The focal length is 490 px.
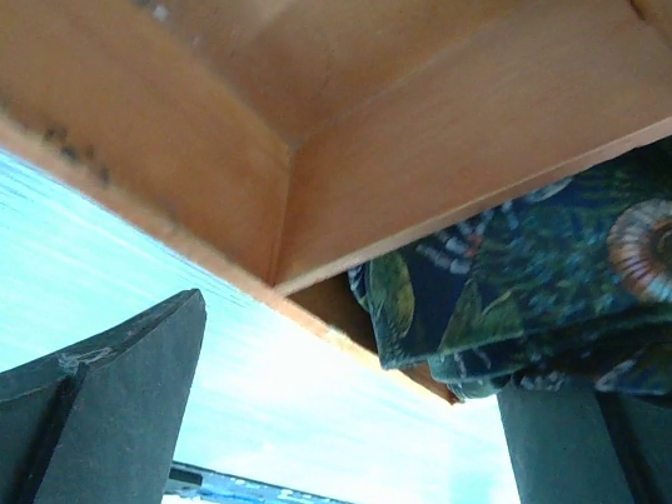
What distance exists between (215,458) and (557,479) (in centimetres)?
36.6

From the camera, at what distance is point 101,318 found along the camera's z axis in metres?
0.22

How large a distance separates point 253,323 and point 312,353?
0.04 m

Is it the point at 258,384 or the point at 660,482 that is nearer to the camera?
the point at 660,482

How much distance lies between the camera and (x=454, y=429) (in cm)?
32.3

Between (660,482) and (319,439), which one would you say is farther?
(319,439)

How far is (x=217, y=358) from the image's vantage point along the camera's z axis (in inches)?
9.77

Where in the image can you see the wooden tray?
(363, 183)

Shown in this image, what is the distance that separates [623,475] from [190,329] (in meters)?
0.11

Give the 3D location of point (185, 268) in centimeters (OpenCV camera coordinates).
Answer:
(-5.6, 0.6, 18.5)

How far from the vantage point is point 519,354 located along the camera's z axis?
0.283 ft

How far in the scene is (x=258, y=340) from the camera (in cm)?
23.1

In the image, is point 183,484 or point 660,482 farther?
point 183,484

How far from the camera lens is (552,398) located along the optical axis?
0.10 m

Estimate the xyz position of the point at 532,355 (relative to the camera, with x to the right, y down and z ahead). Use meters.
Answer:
(0.035, 0.018, 0.085)

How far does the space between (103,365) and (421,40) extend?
93mm

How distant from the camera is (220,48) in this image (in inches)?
4.41

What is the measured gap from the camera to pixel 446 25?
105 mm
